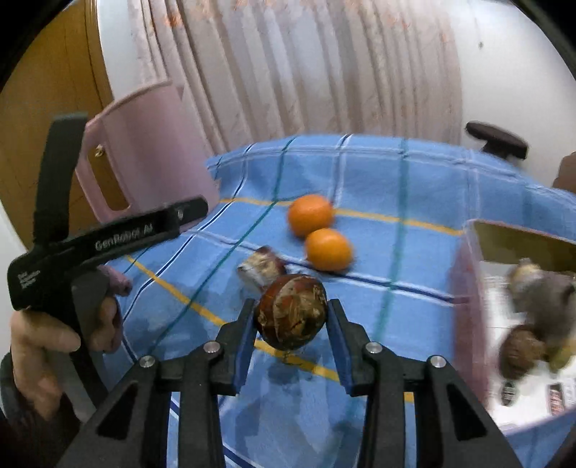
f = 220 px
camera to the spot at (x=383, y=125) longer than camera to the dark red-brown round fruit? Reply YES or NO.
YES

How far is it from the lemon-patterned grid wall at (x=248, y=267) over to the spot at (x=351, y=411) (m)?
not in view

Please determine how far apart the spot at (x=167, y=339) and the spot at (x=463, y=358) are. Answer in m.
0.219 m

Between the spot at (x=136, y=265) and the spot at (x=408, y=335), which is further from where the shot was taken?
the spot at (x=136, y=265)

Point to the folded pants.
not in the image

